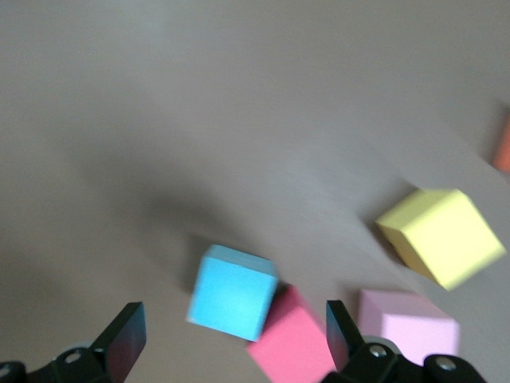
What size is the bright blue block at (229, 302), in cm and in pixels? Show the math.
Physical size ≈ 7.2 cm
Opposite edges: (221, 330), (245, 253)
Size in pixels = √((245 - 221)² + (330 - 253)²) = 81 px
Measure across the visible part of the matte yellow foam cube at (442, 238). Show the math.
Physical size ≈ 9.0 cm
Opposite edges: (411, 194), (469, 276)
Size in pixels = √((469 - 411)² + (276 - 194)²) = 100 px
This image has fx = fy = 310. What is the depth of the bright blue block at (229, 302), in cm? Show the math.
Distance = focal length · physical size / size in pixels = 310 · 7.2 / 81 = 27.6 cm
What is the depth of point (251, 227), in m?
0.313
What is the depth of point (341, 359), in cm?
11.9
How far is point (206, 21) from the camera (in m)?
0.313
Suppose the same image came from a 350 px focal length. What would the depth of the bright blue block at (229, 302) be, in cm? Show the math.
Distance = focal length · physical size / size in pixels = 350 · 7.2 / 81 = 31.1 cm
